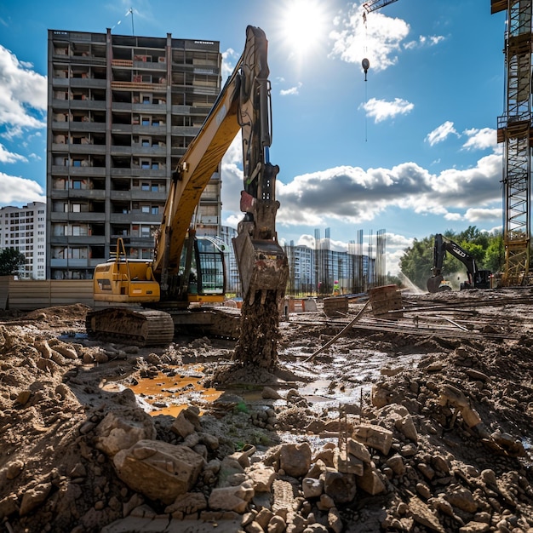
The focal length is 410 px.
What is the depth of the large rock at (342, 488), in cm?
275.8
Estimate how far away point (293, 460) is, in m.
3.010
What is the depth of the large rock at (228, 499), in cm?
261.5
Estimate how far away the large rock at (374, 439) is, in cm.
313.8
